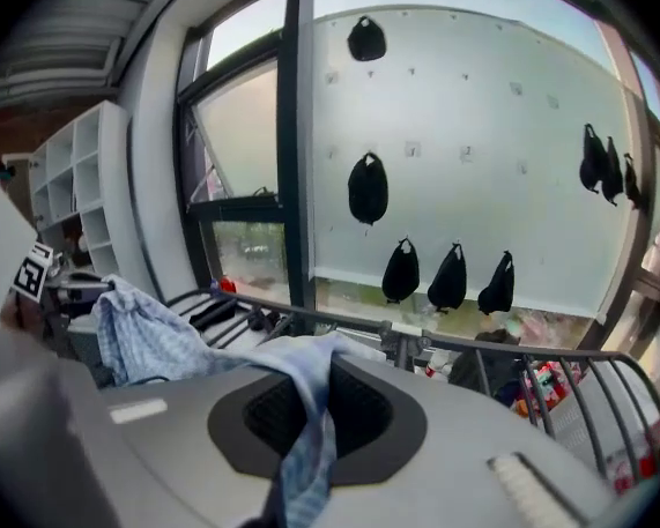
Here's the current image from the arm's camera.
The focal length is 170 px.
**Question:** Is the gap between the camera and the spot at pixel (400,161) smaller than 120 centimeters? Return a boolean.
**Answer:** True

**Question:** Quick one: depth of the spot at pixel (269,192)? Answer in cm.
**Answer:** 79.1

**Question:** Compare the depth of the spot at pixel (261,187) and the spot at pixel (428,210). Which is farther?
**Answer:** spot at pixel (261,187)

